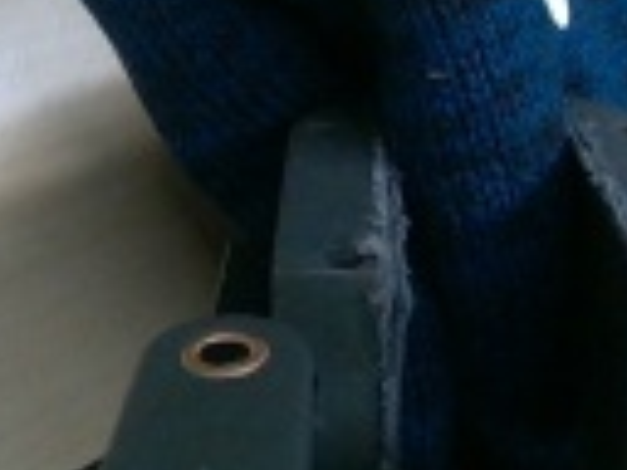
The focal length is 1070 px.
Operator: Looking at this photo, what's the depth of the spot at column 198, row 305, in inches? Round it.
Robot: Around 6 inches.
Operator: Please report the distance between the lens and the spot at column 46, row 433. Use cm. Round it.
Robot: That's 13 centimeters.
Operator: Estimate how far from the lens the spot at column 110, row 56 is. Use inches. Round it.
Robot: It's about 6 inches away.
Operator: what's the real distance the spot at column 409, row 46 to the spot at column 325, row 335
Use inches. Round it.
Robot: Approximately 1 inch.
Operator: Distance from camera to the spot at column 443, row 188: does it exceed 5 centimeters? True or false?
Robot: True.
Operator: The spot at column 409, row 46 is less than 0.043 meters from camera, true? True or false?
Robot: False.
